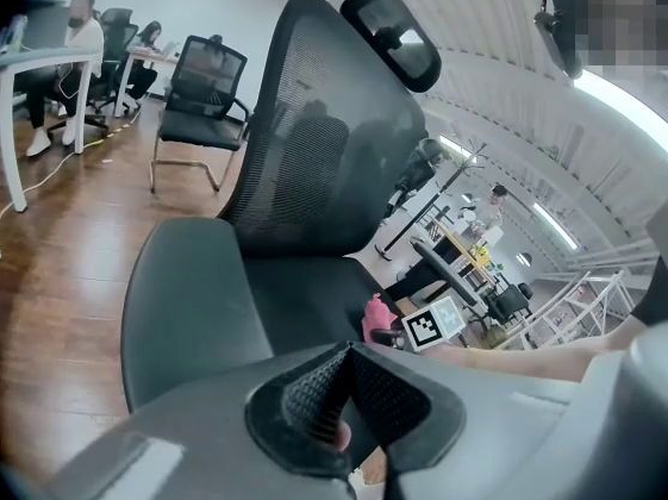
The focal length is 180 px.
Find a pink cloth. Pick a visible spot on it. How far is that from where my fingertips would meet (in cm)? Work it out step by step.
Where the fingertips would meet: pixel (358, 343), depth ≈ 11.0 cm
Pink cloth: pixel (376, 319), depth ≈ 40.9 cm
Forward = object depth − fingertip depth = 40.9 − 11.0 = 29.9 cm
Right of the fingertips ≈ 6.4 cm
Down from the fingertips ≈ 8.6 cm
Distance = √(forward² + right² + down²) = √(29.9² + 6.4² + 8.6²) = 31.8 cm
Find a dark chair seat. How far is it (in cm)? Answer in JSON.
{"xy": [205, 135], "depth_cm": 74.0}
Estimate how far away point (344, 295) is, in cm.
47.1
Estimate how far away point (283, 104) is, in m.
0.23
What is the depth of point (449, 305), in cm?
28.8
